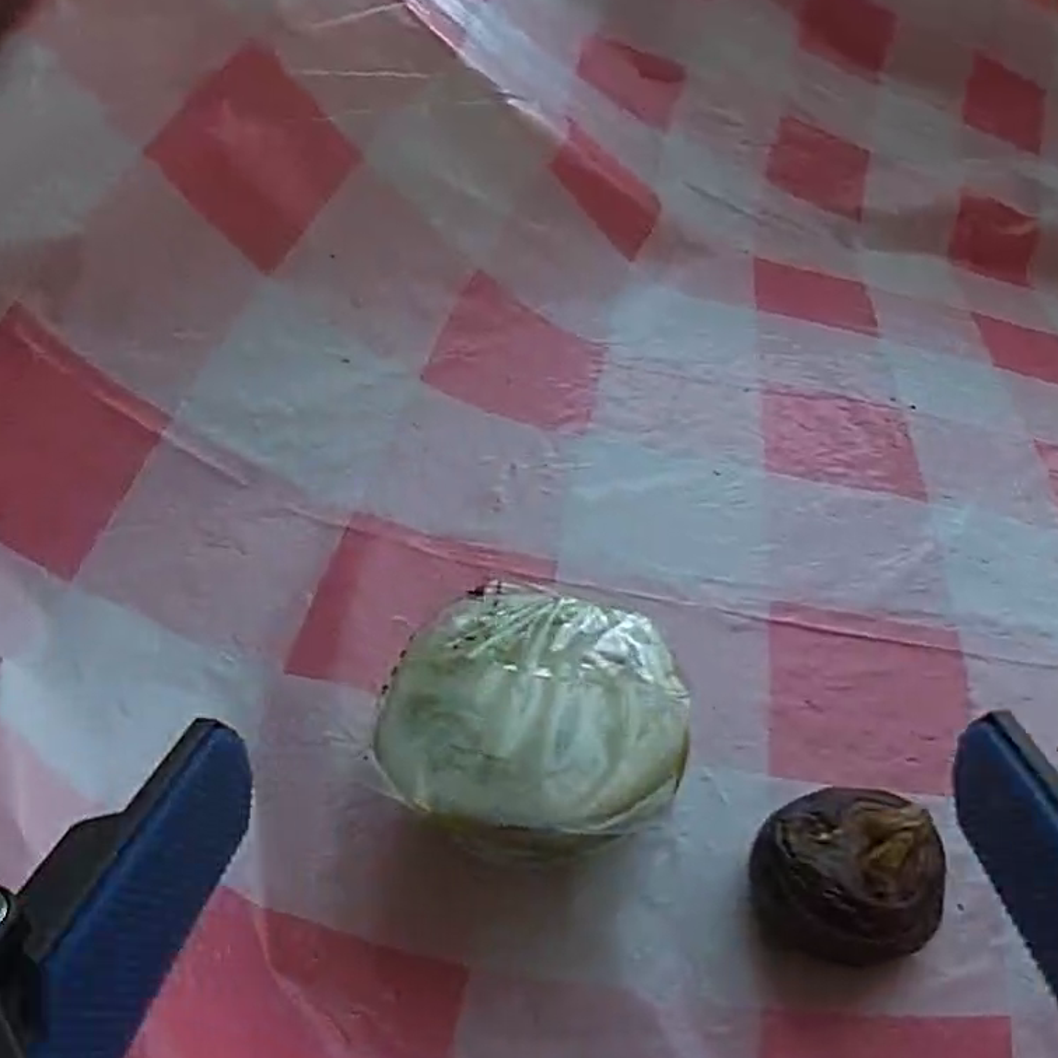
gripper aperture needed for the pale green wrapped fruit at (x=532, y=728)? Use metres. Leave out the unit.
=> 0.058
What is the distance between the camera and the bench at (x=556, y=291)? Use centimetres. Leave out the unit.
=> 31.6
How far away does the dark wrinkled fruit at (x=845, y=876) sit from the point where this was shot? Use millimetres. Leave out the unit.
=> 146
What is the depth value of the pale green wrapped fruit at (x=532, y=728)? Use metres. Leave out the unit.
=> 0.150
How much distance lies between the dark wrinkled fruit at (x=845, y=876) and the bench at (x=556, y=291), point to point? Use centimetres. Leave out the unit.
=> 23.3
